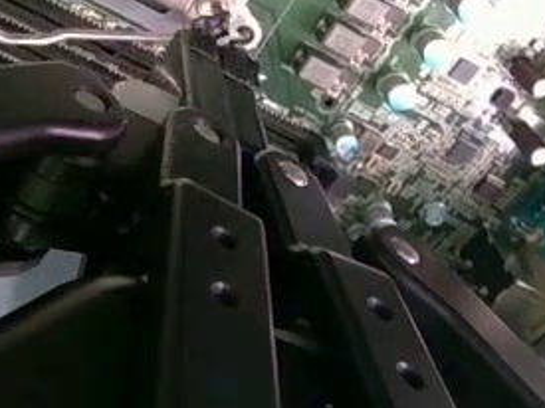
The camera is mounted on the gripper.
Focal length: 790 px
Check whether the distance from the camera to the point at column 302, row 222 is below 0.05 m.
1) Yes 2) No
2) No
Check whether the distance from the camera to the point at column 195, row 264 is below 0.2 m.
1) Yes 2) No
1) Yes
Check whether the distance from the camera to the point at column 520, row 242 is below 0.3 m.
1) No 2) Yes
2) Yes
Check whether the distance from the camera to the point at column 435, row 193 is below 0.1 m.
1) No 2) Yes
1) No
Check whether the distance from the camera to the point at column 407, row 296 is below 0.3 m.
1) No 2) Yes
2) Yes
Check whether the distance from the camera to the point at column 357, row 387 is below 0.18 m.
1) No 2) Yes
2) Yes
